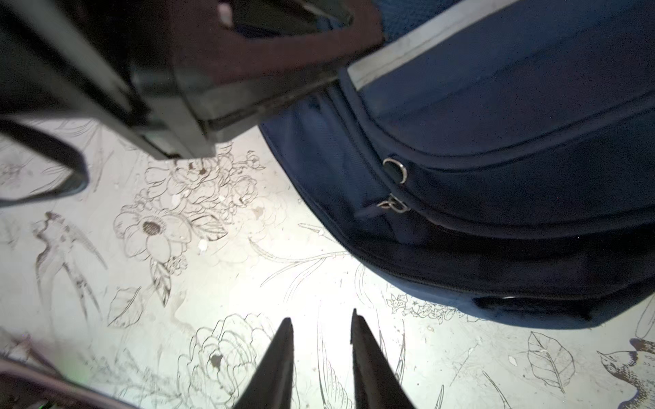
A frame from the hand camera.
<question>Guess how far the spot at pixel (332, 18) is from the lens. Give it in inches.</question>
<answer>3.7 inches</answer>
<question>Guess how far the spot at pixel (273, 372) is from the lens. Give it in inches.</question>
<answer>2.6 inches</answer>
<question>Guess how far the spot at pixel (186, 314) is from the lens. Give it in inches.</question>
<answer>9.8 inches</answer>
